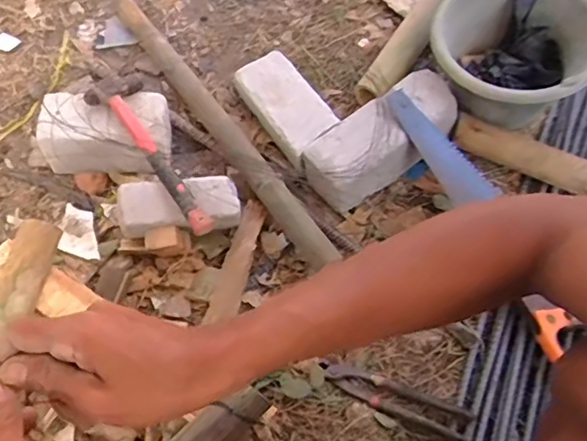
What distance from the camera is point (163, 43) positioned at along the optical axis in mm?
1035

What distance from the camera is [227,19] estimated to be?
110.7cm

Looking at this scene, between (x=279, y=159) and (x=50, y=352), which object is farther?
(x=279, y=159)

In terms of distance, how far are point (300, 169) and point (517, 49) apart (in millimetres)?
435

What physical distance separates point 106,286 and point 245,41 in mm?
568

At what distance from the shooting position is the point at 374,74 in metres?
0.921

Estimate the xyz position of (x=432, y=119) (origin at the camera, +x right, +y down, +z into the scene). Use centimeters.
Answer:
(23.2, -17.0, 93.0)

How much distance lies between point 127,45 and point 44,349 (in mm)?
858

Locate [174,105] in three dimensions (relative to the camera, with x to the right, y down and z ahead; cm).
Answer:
(-22.6, -21.6, 102.1)

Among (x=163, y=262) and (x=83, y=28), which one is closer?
(x=163, y=262)

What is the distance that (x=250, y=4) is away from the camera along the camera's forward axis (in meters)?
1.123

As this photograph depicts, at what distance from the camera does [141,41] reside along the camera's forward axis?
41.59 inches

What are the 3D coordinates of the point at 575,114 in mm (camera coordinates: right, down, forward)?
(516, -194, 1030)

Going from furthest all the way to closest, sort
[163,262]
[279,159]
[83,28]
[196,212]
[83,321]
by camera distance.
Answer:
[83,28], [279,159], [163,262], [196,212], [83,321]

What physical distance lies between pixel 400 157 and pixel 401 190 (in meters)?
0.077

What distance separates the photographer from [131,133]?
0.845 metres

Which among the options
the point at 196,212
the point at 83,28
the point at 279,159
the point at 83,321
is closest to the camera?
the point at 83,321

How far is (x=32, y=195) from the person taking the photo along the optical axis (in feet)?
2.995

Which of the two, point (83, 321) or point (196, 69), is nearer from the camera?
point (83, 321)

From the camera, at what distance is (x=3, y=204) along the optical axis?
0.902m

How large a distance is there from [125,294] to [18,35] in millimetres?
615

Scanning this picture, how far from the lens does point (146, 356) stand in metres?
0.339

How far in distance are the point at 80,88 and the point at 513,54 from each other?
789mm
